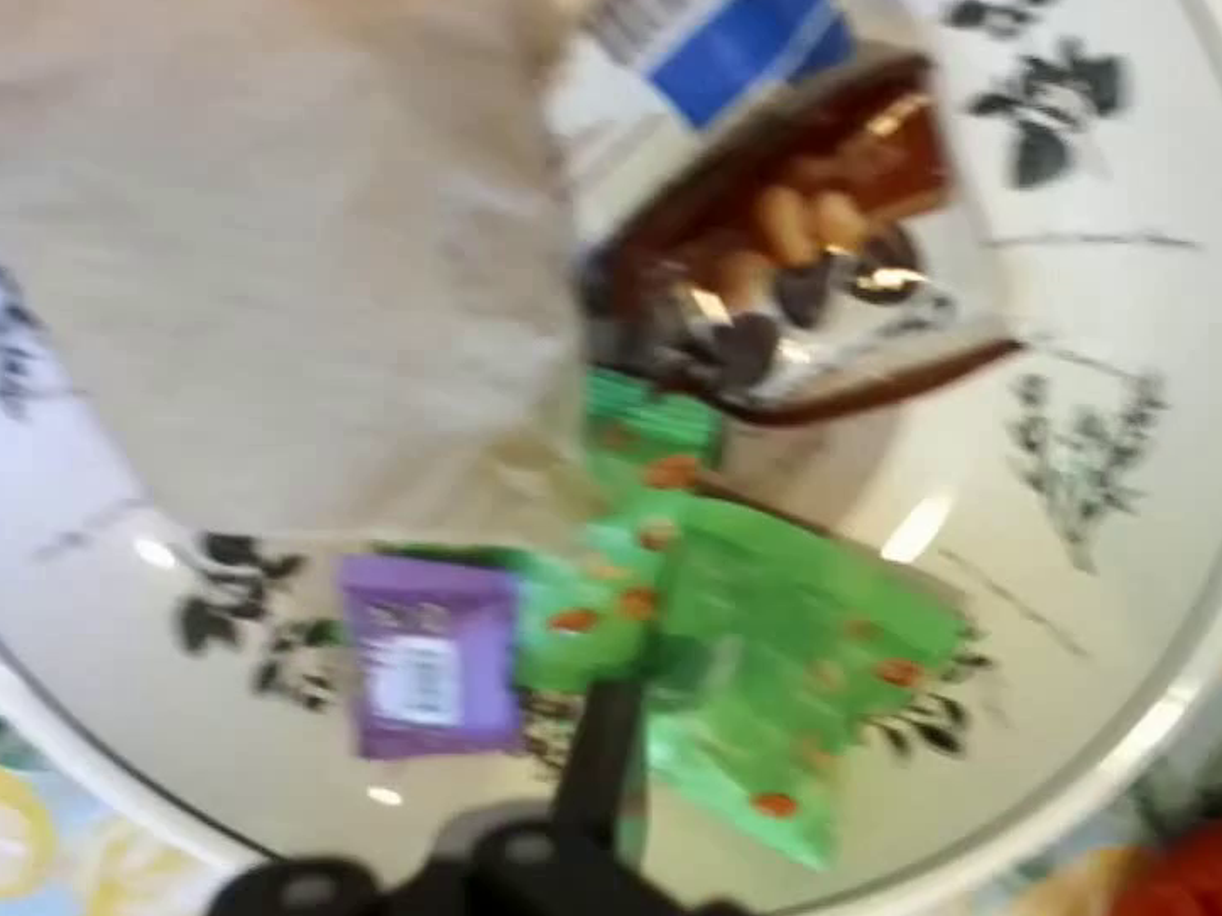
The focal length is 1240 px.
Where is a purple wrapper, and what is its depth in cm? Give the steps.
Location: (430, 610)
Opposite edges: (356, 658), (512, 656)
Apparent span = √((512 − 356)² + (658 − 656)²) = 156 px
Actual span ≈ 4.2 cm
Depth = focal length × actual span / apparent span = 1240 × 4.2 / 156 = 33.4 cm
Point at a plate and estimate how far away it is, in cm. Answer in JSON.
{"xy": [1082, 484], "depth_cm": 32.8}
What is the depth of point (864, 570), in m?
0.352
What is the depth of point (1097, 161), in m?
0.280
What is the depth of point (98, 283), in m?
0.271
